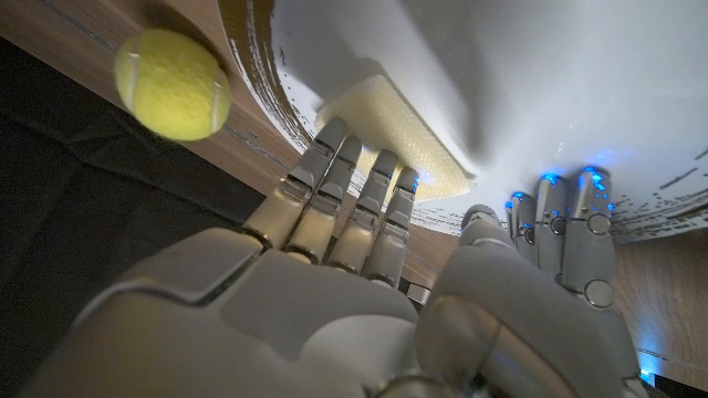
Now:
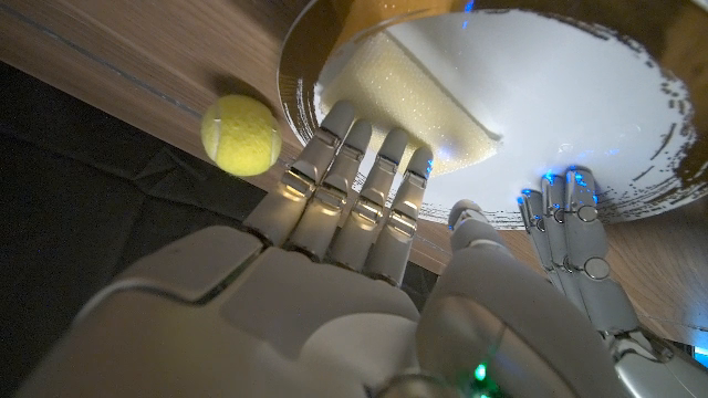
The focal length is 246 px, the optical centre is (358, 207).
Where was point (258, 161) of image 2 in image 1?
[192, 121]
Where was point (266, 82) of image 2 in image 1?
[208, 19]
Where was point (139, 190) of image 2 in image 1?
[73, 156]
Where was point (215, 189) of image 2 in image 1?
[170, 166]
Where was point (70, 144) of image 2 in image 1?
out of view
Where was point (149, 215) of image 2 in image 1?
[84, 186]
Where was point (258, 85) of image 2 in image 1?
[199, 22]
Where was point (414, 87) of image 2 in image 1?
moved
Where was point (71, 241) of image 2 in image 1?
out of view
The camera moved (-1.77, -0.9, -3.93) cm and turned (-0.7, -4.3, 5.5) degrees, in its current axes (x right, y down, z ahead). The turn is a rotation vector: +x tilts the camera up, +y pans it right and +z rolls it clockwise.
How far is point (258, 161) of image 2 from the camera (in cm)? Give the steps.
Match in image 1: (192, 121)
Lens distortion: small
Corrected for the turn = (192, 121) rotated by (0.7, 4.3, -5.5) degrees = (210, 137)
Parallax in x = 210 - 258 = -48 px
Pixels from centre = 210 - 358 = -148 px
Depth = (focal length × move right - pixels from centre × move ahead) / parallax = (246 × (-1.77) - (-148) × (-3.93)) / (-48) = (-435.42 - 581.64) / (-48) = -1017.06 / (-48) = 21.2 cm
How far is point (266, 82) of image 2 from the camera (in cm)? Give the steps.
Match in image 1: (208, 19)
Lens distortion: small, but non-square pixels can throw off triangulation
Estimated depth ≈ 19.1 cm
